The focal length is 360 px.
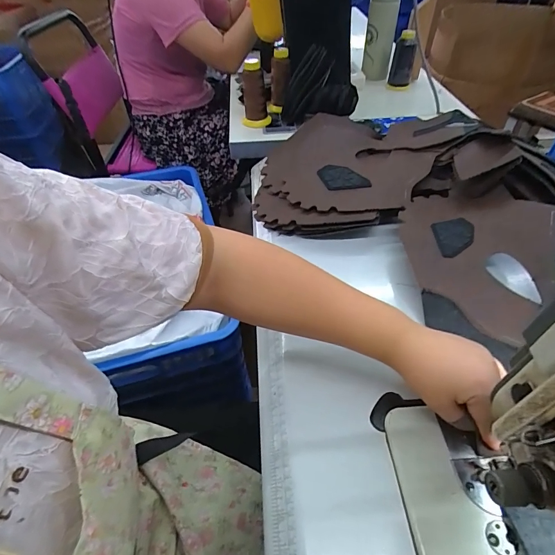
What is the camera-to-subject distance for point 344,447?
350 mm

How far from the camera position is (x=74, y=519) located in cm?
24.6

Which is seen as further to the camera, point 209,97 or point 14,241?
point 209,97

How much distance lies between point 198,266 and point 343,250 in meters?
0.280

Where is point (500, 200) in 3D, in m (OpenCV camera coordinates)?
(0.323, -0.112, 0.520)

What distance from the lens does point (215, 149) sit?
1081 millimetres

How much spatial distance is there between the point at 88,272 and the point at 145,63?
933 millimetres

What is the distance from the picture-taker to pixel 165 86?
1.033 m

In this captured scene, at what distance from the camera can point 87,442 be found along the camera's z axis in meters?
0.244

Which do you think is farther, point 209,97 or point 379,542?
point 209,97

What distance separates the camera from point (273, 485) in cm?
34.1

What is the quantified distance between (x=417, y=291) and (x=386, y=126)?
422 mm

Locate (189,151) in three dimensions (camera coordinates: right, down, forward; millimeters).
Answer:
(-262, -377, 1075)

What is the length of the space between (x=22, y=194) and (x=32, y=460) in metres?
0.156

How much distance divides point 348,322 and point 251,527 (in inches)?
12.95

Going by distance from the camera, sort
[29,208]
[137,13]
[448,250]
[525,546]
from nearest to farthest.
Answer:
[29,208], [525,546], [448,250], [137,13]

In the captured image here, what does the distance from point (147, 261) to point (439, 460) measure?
317 mm

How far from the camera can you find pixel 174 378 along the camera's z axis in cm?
65.9

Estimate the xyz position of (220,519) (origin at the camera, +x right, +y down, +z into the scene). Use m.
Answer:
(-0.071, 0.305, 0.451)

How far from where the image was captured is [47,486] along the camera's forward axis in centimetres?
22.2

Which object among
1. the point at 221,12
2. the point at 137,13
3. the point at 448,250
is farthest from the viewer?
the point at 221,12

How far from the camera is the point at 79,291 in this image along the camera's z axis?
242mm

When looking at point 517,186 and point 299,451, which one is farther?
point 517,186
